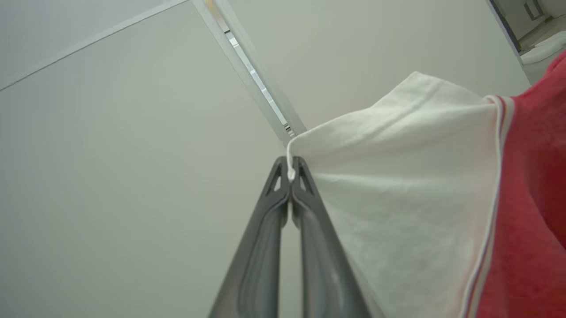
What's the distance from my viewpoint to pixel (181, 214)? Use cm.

56 centimetres

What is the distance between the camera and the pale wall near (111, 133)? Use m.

0.55 metres

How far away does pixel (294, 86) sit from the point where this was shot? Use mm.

645 millimetres

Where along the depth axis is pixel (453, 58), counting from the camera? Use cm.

75 centimetres

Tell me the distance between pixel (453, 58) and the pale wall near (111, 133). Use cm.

111 centimetres

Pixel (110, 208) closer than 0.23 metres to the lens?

no

